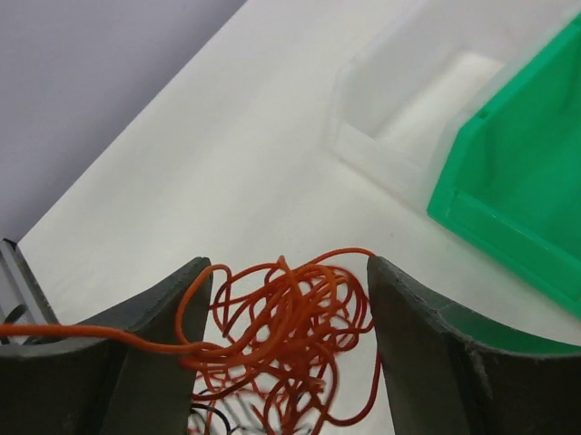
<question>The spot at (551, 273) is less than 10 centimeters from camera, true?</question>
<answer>no</answer>
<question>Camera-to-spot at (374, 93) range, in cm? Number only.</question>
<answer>34.7</answer>
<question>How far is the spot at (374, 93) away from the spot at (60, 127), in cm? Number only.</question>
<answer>45.3</answer>
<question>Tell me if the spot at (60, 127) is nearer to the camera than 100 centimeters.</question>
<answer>yes</answer>
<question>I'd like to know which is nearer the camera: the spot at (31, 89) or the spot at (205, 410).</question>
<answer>spot at (205, 410)</answer>
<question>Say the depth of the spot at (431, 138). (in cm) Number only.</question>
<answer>34.7</answer>
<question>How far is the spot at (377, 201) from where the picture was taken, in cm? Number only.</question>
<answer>33.8</answer>
